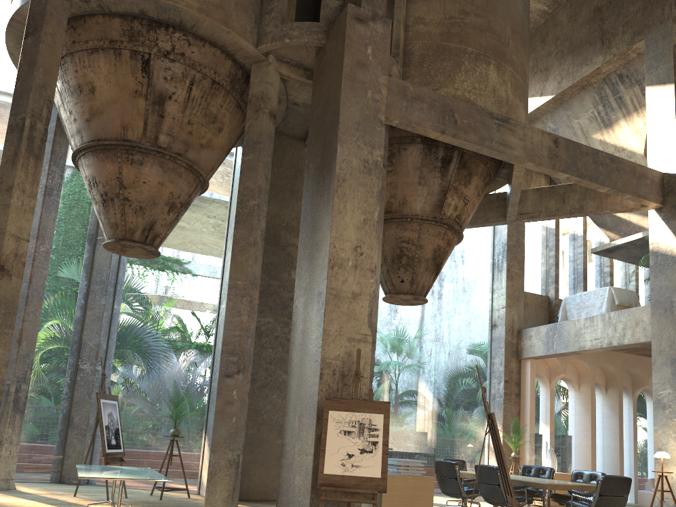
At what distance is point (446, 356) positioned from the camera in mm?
56397

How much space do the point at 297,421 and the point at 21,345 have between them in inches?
200

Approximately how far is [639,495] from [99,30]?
564 inches

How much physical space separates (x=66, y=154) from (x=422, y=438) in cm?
4464

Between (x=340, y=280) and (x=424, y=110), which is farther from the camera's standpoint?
(x=424, y=110)

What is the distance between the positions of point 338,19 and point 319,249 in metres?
3.09

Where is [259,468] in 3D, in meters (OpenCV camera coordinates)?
(-1.33, 3.62, 9.71)

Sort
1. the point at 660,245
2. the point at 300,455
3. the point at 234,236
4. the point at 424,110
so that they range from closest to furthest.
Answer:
the point at 300,455 → the point at 234,236 → the point at 424,110 → the point at 660,245

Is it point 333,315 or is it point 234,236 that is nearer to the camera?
point 333,315

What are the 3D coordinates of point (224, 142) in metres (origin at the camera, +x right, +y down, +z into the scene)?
(-1.74, -1.67, 9.43)

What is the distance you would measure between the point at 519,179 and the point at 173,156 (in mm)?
5710

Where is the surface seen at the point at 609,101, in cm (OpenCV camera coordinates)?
(606, -336, 1384)

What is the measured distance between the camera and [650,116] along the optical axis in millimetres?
11802

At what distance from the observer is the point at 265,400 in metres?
10.1

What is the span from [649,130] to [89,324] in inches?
439

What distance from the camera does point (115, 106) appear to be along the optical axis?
8405 mm

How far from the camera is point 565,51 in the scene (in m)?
14.5

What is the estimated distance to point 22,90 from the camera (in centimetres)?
744

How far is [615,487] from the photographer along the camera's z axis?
7682 millimetres

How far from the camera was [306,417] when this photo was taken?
21.7 feet

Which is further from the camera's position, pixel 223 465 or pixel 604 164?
pixel 604 164

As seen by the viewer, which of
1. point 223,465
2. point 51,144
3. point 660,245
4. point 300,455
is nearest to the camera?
point 300,455

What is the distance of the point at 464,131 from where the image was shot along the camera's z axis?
9404mm
